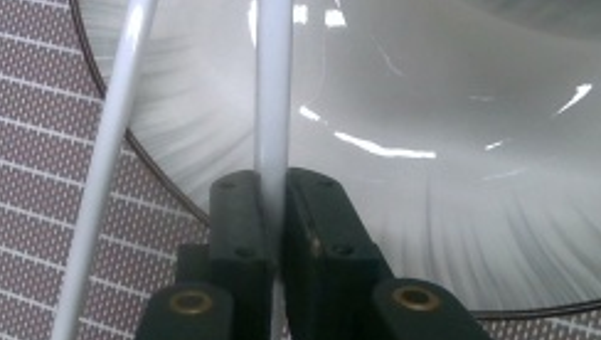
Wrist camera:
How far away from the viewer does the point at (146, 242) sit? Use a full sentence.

The estimated depth of the point at (146, 242) from the camera is 0.151 m.

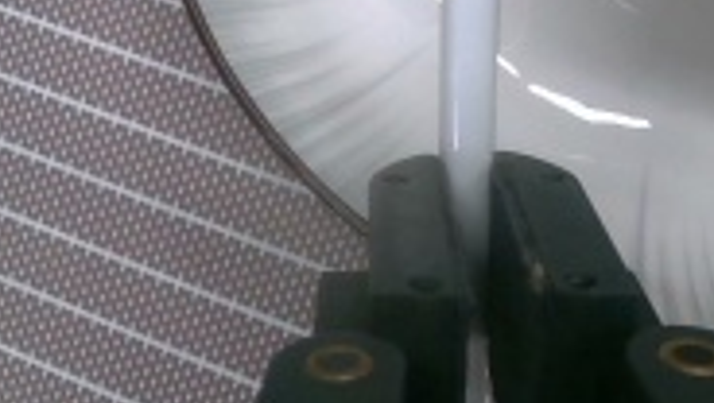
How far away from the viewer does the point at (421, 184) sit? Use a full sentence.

The estimated depth of the point at (421, 184) from the camera is 0.094 m.

